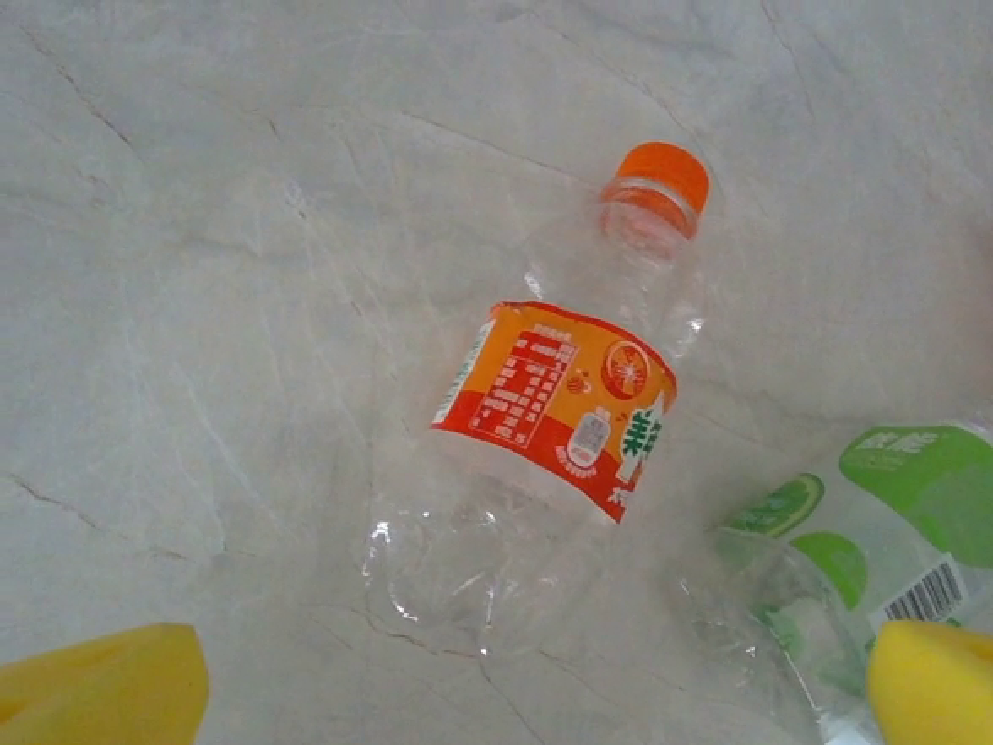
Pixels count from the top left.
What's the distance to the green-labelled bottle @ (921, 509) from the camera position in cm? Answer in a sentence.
The estimated depth of the green-labelled bottle @ (921, 509) from the camera is 19.0 cm.
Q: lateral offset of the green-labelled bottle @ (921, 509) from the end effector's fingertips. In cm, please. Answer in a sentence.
The lateral move that lines the hand up with the green-labelled bottle @ (921, 509) is 11.2 cm right.
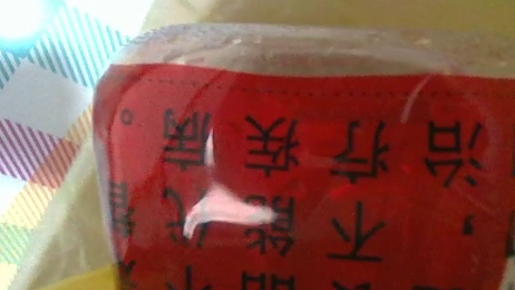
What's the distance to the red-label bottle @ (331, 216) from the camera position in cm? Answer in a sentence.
The estimated depth of the red-label bottle @ (331, 216) from the camera is 5.4 cm.
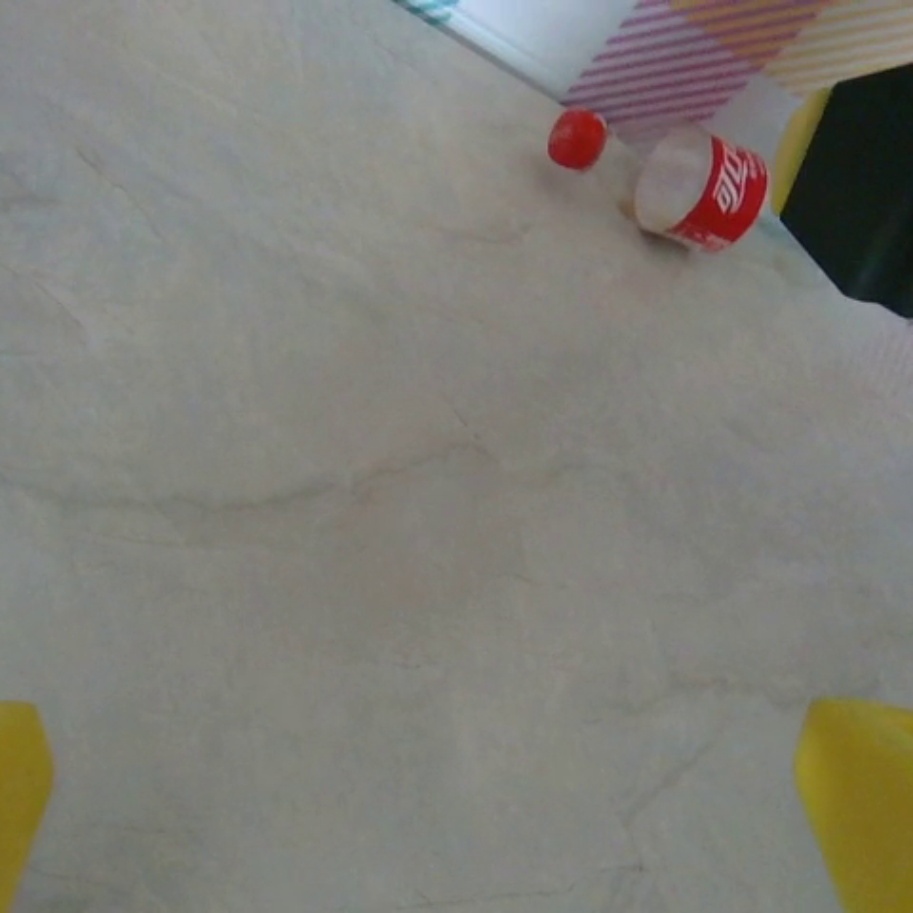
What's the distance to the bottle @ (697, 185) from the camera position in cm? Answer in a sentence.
The estimated depth of the bottle @ (697, 185) from the camera is 41.9 cm.
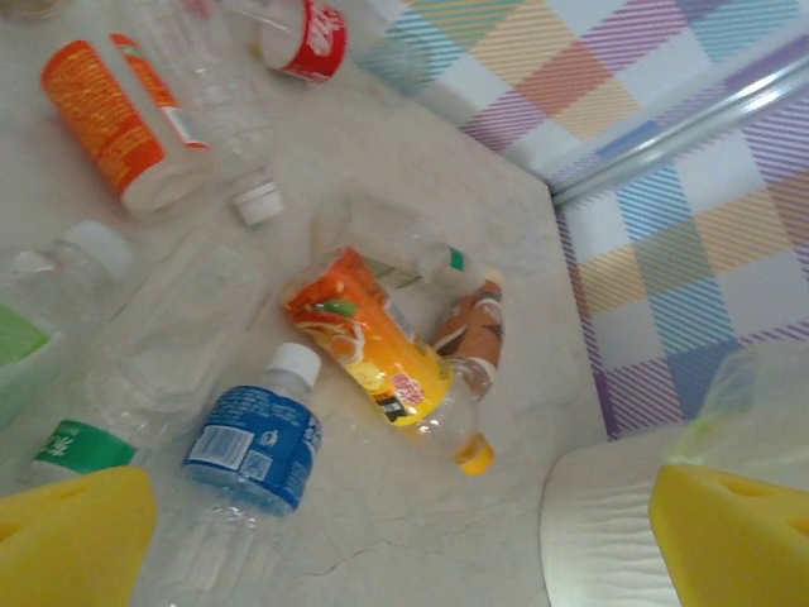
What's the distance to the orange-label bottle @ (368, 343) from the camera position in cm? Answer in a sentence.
The estimated depth of the orange-label bottle @ (368, 343) from the camera is 33.1 cm.
